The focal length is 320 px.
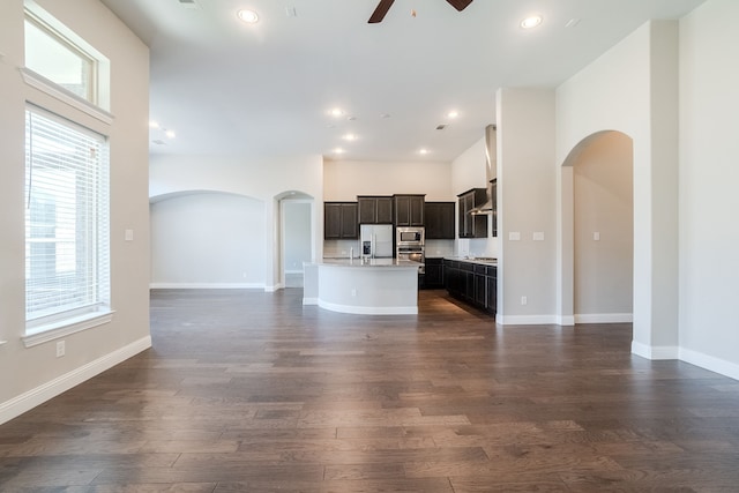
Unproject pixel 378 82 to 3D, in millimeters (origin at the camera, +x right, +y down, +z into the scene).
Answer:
(119, -2259, 4461)

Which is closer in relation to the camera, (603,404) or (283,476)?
(283,476)

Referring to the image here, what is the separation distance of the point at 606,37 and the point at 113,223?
17.9 feet

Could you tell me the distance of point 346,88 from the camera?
4.63m

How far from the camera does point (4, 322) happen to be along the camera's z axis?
2154 mm

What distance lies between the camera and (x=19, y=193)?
2.27 meters

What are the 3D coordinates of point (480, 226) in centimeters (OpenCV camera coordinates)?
(238, -42, 691)

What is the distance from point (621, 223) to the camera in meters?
4.79

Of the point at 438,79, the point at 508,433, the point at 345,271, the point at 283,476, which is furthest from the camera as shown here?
the point at 345,271

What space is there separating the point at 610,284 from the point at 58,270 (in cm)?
654

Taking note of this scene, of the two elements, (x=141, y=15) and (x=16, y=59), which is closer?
(x=16, y=59)

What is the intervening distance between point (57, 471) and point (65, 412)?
782 millimetres

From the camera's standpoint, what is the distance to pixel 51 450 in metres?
1.83

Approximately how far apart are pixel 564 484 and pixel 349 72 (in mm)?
4462

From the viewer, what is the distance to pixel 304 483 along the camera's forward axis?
1577 mm

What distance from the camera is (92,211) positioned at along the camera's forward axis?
9.87 ft

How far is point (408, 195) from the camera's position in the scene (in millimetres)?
8367

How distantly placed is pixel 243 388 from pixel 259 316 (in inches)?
110

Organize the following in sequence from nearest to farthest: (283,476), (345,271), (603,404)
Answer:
(283,476) → (603,404) → (345,271)

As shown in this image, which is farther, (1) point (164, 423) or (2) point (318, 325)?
(2) point (318, 325)

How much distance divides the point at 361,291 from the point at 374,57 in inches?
135

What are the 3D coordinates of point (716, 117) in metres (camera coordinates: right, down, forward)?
(3.15, -1.17, 2.94)

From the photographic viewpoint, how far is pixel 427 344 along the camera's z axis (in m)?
3.80
